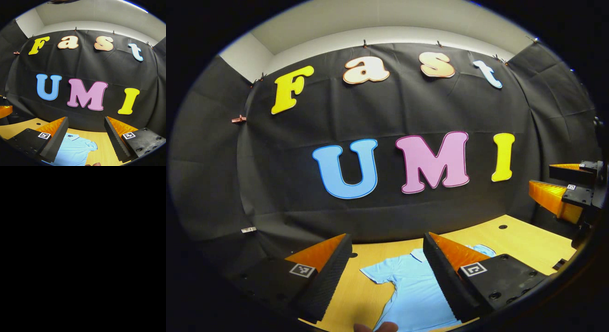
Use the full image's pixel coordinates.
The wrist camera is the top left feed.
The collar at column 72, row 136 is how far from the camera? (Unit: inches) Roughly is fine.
Approx. 20 inches
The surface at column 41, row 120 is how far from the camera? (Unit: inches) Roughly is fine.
Approx. 28 inches
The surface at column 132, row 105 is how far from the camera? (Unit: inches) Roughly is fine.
Approx. 22 inches
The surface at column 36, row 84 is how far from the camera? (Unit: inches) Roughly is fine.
Approx. 26 inches
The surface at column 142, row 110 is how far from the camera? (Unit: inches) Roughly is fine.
Approx. 21 inches
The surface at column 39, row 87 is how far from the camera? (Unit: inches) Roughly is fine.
Approx. 26 inches
